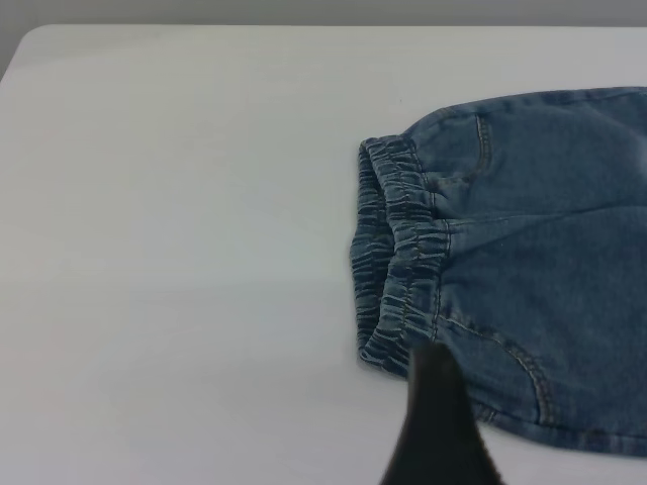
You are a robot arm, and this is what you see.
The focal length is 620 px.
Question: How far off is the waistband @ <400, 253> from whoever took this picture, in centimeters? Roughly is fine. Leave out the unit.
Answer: 50

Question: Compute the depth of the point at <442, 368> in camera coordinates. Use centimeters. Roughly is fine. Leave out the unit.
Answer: 12

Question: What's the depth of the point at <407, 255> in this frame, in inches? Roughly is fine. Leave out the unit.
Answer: 20

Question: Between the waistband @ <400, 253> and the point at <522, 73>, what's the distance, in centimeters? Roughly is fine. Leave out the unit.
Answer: 28

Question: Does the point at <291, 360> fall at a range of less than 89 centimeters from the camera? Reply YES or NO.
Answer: YES

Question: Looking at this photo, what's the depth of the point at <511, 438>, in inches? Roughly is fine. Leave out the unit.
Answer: 17

